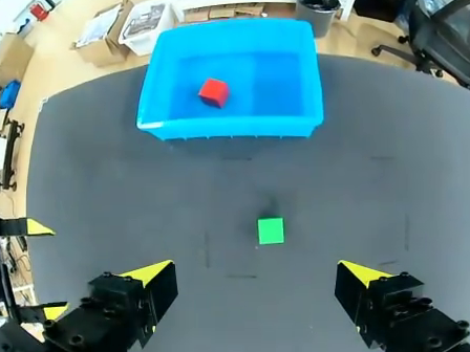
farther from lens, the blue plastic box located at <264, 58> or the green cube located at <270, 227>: blue plastic box
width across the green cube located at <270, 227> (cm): 3
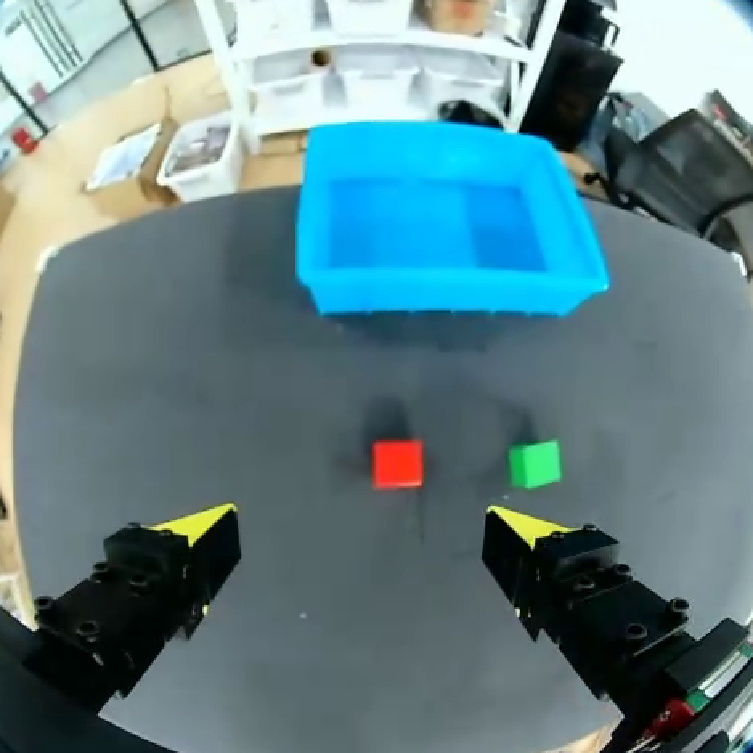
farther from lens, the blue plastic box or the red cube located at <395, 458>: blue plastic box
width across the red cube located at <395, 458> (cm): 3
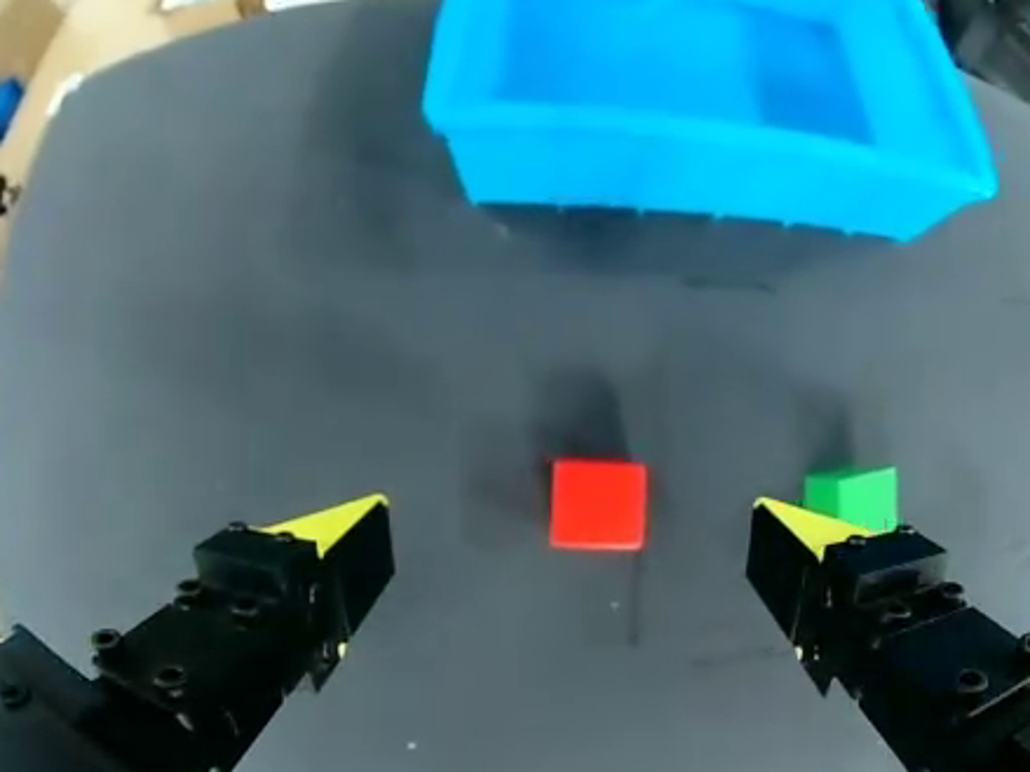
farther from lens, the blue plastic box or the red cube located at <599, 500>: blue plastic box
